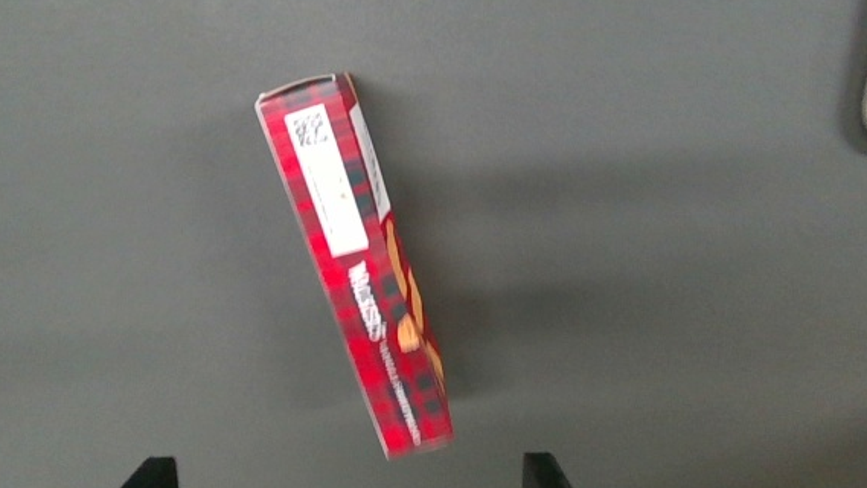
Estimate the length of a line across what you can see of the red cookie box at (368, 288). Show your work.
Real size ≈ 21.7 cm
Endpoints: (299, 80), (422, 449)
Size in pixels = sqrt((422 - 299)^2 + (449 - 80)^2) = 389 px
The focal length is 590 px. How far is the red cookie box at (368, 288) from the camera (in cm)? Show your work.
Distance from the camera = focal length * real size / size in pixels = 590 * 21.7 / 389 = 32.9 cm
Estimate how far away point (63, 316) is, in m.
0.432
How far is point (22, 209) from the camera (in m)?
0.405
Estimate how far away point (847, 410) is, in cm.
43.4
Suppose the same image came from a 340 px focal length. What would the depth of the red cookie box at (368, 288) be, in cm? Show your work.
Distance from the camera = focal length * real size / size in pixels = 340 * 21.7 / 389 = 19.0 cm
